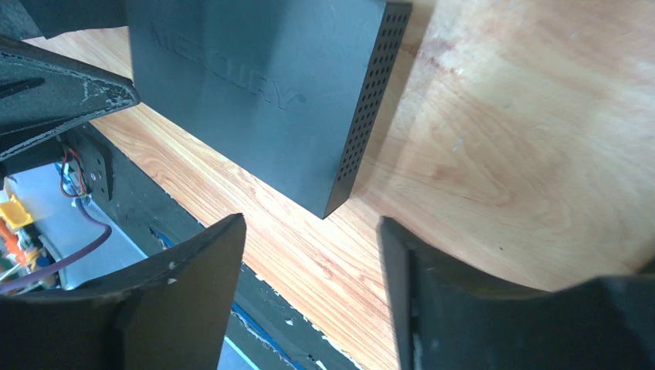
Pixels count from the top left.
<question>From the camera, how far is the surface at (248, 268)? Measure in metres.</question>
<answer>0.270 m</answer>
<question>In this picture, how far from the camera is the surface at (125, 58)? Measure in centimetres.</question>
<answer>25.6 cm</answer>
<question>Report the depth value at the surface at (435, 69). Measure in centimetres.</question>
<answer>13.2 cm</answer>
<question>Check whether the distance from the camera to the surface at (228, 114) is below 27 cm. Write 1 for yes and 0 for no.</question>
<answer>1</answer>
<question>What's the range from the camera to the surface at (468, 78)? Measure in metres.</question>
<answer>0.126 m</answer>
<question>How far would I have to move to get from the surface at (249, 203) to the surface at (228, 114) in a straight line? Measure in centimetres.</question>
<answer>7.7 cm</answer>
